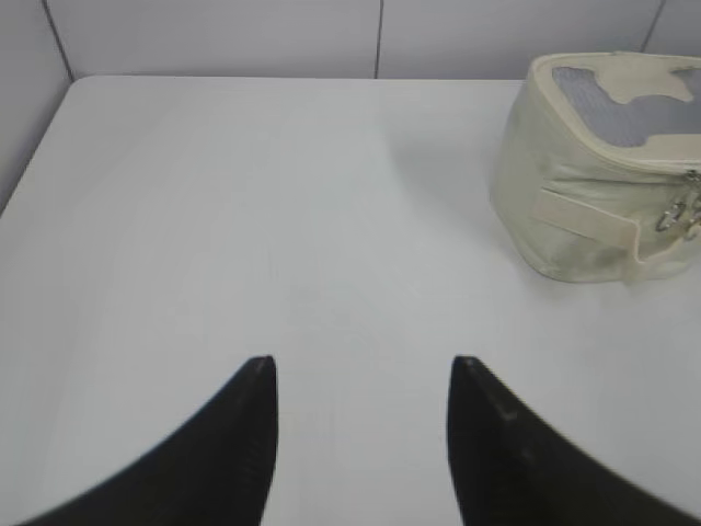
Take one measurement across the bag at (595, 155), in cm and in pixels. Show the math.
True size ≈ 19.9 cm
Opposite edges: (595, 54), (595, 281)
Apparent size = 281 - 54 = 227 px
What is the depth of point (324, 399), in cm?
39.3
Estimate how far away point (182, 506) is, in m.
0.065
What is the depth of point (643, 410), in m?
0.402
